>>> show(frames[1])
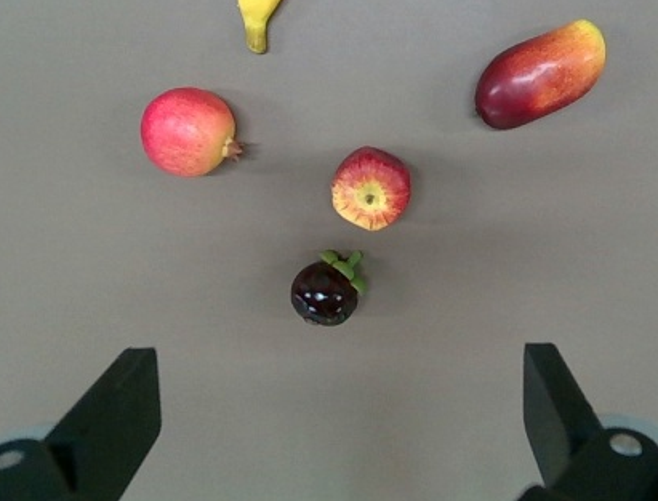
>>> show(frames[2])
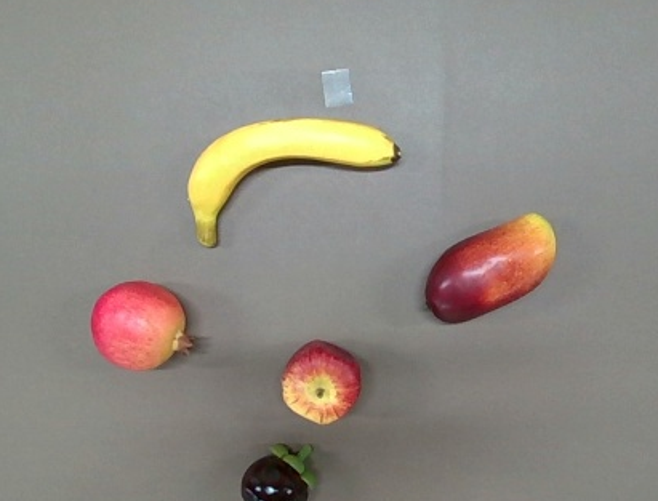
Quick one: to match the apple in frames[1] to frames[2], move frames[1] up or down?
down
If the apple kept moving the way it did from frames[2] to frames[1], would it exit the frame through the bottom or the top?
the top
